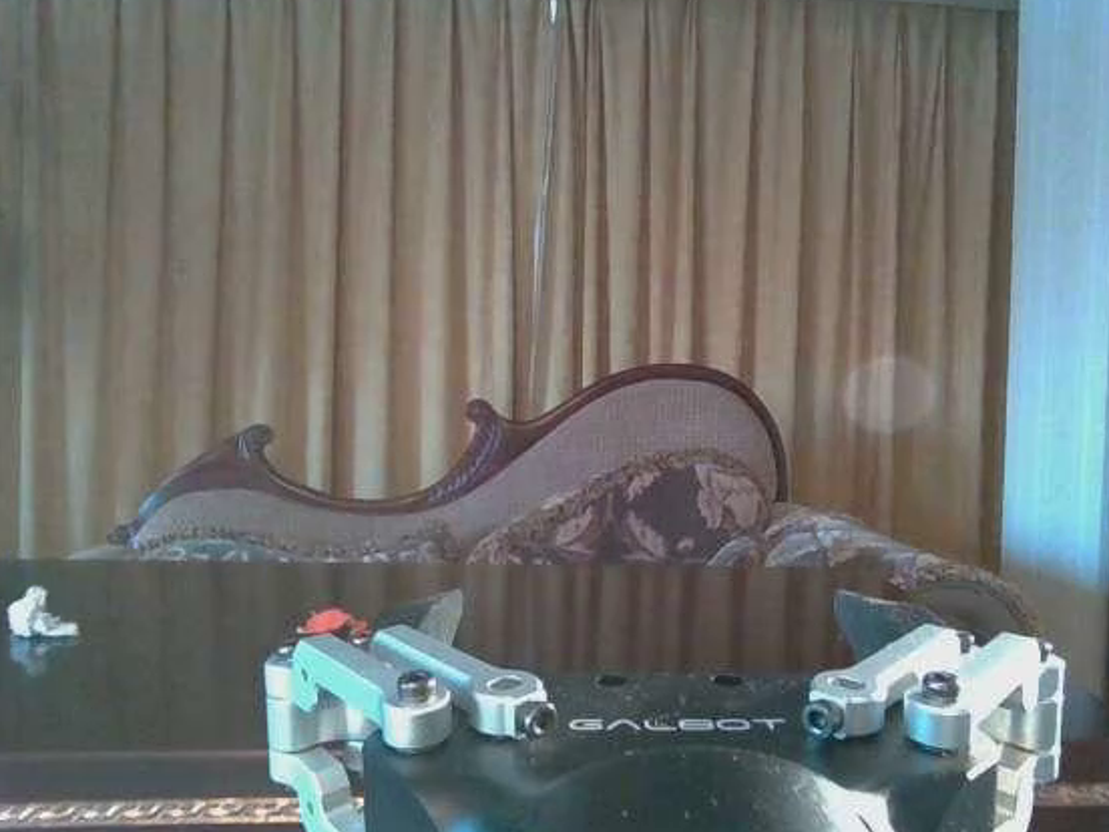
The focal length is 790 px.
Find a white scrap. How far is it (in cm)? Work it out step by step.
Position in the image: (37, 615)
Edges: (43, 587), (43, 638)
Size in pixels = 638 - 587 = 51 px
True size ~ 3.7 cm
Depth = focal length * true size / size in pixels = 790 * 3.7 / 51 = 57.3 cm
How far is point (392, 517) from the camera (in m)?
1.97
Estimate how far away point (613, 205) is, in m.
2.58
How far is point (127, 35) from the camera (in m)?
2.39
